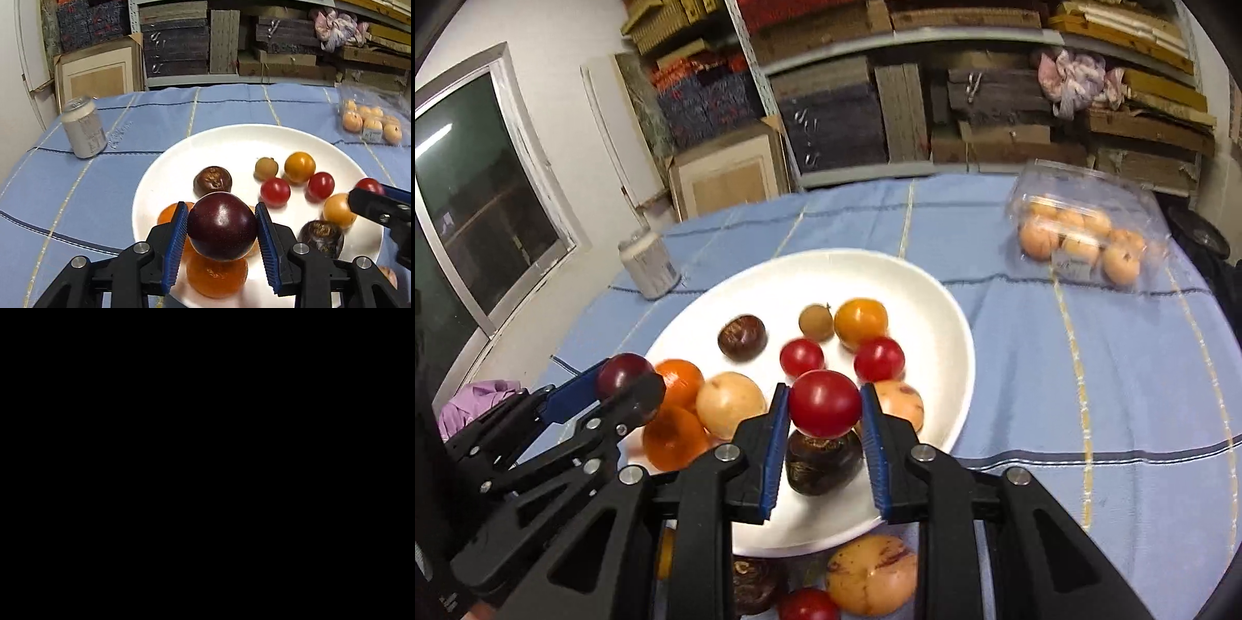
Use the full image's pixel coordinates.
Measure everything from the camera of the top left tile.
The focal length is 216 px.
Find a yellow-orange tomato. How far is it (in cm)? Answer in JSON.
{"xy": [300, 166], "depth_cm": 23.0}
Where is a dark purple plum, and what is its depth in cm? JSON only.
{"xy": [221, 225], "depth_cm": 10.0}
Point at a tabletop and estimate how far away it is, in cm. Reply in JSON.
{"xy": [56, 212], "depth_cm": 21.5}
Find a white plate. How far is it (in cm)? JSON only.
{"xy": [165, 166], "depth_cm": 24.5}
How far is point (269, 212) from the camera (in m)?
0.218
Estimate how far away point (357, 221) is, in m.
0.187
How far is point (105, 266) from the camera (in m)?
0.066
